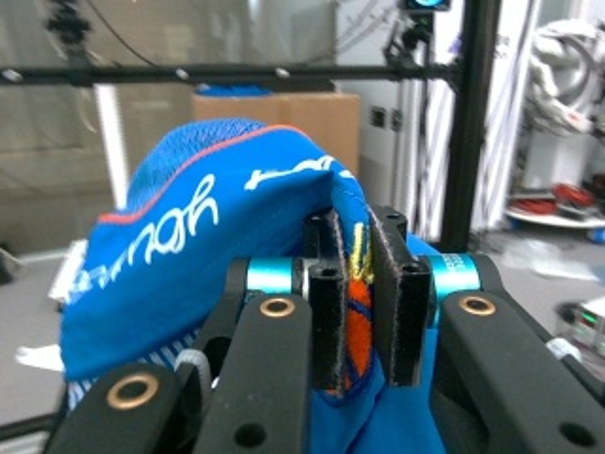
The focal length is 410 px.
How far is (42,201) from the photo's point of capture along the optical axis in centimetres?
214.5

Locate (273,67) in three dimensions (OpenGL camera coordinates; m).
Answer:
(-0.074, 0.405, -1.041)

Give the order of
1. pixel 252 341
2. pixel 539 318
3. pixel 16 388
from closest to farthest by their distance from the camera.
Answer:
1. pixel 252 341
2. pixel 16 388
3. pixel 539 318

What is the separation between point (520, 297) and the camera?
194.7 cm

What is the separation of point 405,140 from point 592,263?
1.27 metres

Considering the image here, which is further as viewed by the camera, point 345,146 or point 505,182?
point 505,182

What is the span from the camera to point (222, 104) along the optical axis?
1732 millimetres

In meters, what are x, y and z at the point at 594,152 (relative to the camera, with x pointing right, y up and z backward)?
(2.206, 0.565, -3.050)

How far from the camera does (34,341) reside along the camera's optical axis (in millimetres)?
1577

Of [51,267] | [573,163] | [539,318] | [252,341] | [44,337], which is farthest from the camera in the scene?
[573,163]

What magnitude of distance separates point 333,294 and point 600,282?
8.121 feet

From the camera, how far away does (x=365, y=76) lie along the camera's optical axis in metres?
1.14

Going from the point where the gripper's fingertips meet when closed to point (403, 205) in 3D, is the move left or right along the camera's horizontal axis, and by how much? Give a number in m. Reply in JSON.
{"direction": "right", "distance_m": 0.519}

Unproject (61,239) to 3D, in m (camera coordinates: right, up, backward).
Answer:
(-1.311, -0.066, -2.243)

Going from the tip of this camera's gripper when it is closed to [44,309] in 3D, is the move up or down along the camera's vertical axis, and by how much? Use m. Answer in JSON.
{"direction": "down", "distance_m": 0.350}

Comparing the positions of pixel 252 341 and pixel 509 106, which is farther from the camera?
pixel 509 106

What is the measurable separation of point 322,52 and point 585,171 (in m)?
2.12

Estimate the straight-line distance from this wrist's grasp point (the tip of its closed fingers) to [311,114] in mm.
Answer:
1802

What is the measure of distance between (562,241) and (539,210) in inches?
9.30

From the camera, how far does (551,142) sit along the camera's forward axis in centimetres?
269.1

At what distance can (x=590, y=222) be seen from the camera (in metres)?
2.48

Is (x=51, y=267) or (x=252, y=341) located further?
(x=51, y=267)

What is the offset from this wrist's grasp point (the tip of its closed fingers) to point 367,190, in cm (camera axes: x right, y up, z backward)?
(37.3, 22.4, -230.3)

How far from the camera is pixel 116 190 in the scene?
6.554 feet

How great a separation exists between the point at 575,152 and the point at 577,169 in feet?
0.42

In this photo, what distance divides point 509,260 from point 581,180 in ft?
3.75

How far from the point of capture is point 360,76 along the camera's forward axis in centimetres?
113.1
